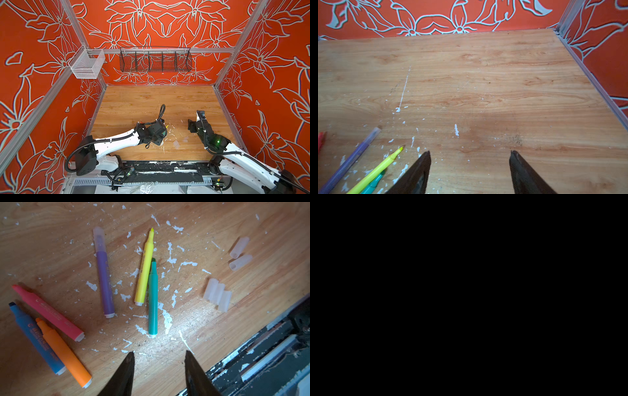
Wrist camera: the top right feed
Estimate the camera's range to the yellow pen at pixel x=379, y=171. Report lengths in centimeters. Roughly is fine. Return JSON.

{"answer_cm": 22}

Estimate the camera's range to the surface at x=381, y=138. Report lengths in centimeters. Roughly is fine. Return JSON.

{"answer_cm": 26}

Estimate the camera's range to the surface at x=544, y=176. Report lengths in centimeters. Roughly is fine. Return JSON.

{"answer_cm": 21}

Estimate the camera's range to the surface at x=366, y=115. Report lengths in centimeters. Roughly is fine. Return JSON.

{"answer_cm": 30}

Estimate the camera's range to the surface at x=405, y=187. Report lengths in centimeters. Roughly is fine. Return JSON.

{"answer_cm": 6}

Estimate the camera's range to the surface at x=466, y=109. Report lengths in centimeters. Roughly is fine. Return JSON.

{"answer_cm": 29}

